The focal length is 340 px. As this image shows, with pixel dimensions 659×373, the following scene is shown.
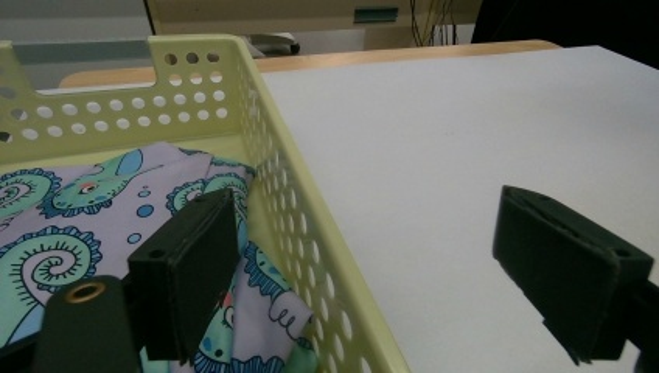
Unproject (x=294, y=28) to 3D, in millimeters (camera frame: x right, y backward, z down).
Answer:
(-147, -1391, -654)

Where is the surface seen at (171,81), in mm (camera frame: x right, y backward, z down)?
(-124, -262, -82)

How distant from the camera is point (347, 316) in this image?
0.106 m

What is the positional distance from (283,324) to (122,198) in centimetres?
11.9

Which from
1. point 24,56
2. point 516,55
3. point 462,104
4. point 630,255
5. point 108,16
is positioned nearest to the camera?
point 630,255

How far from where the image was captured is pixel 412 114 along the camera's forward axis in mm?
350

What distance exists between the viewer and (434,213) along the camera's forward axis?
243 mm

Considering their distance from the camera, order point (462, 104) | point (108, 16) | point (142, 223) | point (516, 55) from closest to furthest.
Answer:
1. point (142, 223)
2. point (462, 104)
3. point (516, 55)
4. point (108, 16)

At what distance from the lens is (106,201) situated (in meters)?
0.182

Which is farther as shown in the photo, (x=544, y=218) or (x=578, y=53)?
(x=578, y=53)

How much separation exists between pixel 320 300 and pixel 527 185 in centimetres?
22.3

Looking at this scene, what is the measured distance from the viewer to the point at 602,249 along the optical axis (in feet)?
0.210

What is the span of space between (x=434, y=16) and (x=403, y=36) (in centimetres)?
18.3

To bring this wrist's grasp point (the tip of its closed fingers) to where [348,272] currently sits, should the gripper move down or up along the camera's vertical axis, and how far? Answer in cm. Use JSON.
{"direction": "down", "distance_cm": 2.0}

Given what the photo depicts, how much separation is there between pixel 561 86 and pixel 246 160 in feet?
1.357

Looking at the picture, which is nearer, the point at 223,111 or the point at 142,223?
the point at 142,223

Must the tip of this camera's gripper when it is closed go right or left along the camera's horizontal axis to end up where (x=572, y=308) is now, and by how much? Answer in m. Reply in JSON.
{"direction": "right", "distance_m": 0.041}

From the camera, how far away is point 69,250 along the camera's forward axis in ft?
0.528

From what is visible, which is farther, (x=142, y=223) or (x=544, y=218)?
(x=142, y=223)

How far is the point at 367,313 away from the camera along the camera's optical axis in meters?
0.096

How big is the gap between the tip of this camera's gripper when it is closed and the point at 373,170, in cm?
16.6

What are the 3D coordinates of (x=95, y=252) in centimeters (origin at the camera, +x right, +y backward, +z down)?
(-11.4, -16.3, 3.2)

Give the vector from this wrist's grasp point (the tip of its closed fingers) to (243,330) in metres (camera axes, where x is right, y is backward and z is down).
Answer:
(-0.046, -0.026, 0.052)

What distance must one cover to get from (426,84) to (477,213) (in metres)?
0.215

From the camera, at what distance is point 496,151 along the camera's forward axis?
308 mm

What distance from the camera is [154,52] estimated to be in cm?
24.2

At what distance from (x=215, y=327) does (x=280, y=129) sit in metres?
0.091
